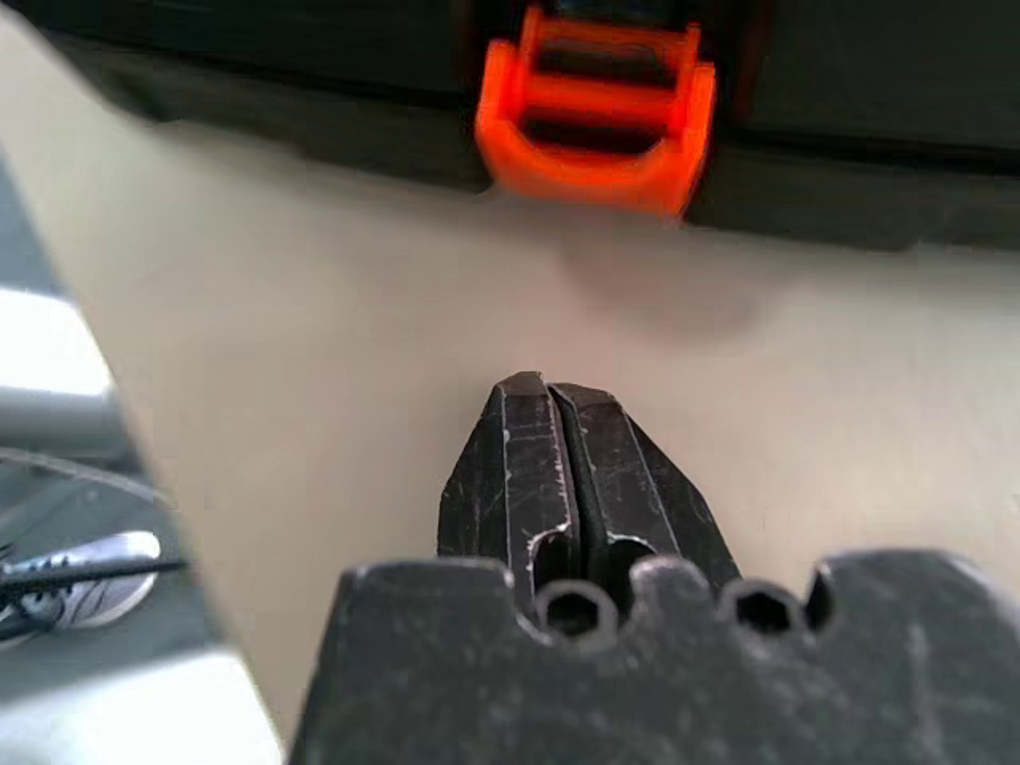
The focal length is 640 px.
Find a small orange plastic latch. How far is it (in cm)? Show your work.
Location: (657, 179)
Edge pixels: (481, 91), (710, 124)
Size in the image = √((710 − 481)² + (124 − 91)²) = 231 px
Physical size ≈ 2.9 cm
Distance = focal length × physical size / size in the image = 640 × 2.9 / 231 = 8.0 cm
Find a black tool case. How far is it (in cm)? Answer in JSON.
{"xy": [866, 131], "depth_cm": 7.7}
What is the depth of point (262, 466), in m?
0.109
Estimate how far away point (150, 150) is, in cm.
13.3
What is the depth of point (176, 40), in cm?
9.4
